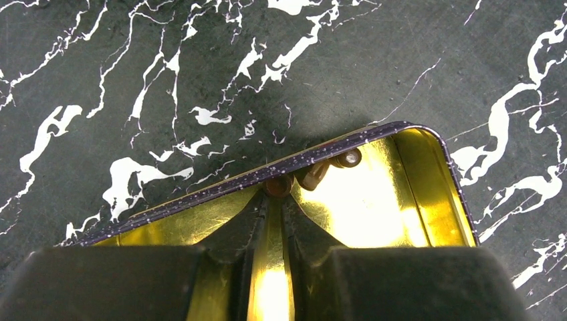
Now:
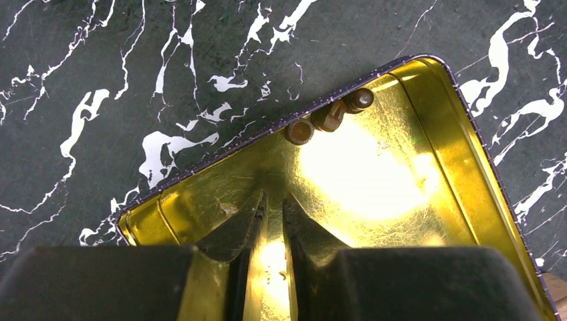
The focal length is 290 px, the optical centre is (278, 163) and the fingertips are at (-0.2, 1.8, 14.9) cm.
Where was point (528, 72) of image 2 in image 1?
[528, 146]
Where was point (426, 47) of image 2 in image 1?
[424, 106]
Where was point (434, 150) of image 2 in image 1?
[421, 215]
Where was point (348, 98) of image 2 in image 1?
[332, 157]
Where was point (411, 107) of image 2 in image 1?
[402, 167]
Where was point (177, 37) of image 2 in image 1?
[162, 62]
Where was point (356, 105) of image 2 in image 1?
[341, 164]
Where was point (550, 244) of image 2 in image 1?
out of view
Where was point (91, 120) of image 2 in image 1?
[58, 136]
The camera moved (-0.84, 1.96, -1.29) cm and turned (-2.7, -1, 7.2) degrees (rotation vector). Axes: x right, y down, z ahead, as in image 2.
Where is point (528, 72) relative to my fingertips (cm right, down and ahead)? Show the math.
In image 1: (528, 146)
Lens distortion: small
With the camera's turn undone = (528, 146) rotated by (2.7, 1, -7.2) degrees = (534, 100)
Parallax in y = 100 − 72 = 28 px
Pixels from centre = 100 − 163 = -63 px
Depth = (focal length × move down − pixels from centre × move ahead) / parallax = (290 × 1.96 − (-63) × (-1.29)) / 28 = (568.4 − 81.27) / 28 = 487.13 / 28 = 17.4 cm
Right of the camera ≈ 15.3 cm
Down from the camera ≈ -5.5 cm
From the fingertips = (right, down, depth) − fingertips = (15.3, -5.5, 17.4) − (-0.2, 1.8, 14.9) = (15.5, -7.3, 2.5) cm
If I closed now, would that point be between the fingertips? no
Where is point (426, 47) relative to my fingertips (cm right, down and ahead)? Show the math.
In image 1: (424, 106)
Lens distortion: small
With the camera's turn undone = (424, 106) rotated by (2.7, 1, -7.2) degrees = (423, 72)
Parallax in y = 72 − 47 = 25 px
Pixels from centre = 72 − 163 = -91 px
Depth = (focal length × move down − pixels from centre × move ahead) / parallax = (290 × 1.96 − (-91) × (-1.29)) / 25 = (568.4 − 117.39) / 25 = 451.01 / 25 = 18.0 cm
Right of the camera ≈ 9.3 cm
Down from the camera ≈ -7.3 cm
From the fingertips = (right, down, depth) − fingertips = (9.3, -7.3, 18.0) − (-0.2, 1.8, 14.9) = (9.5, -9.1, 3.1) cm
If I closed now, would that point be between the fingertips? no
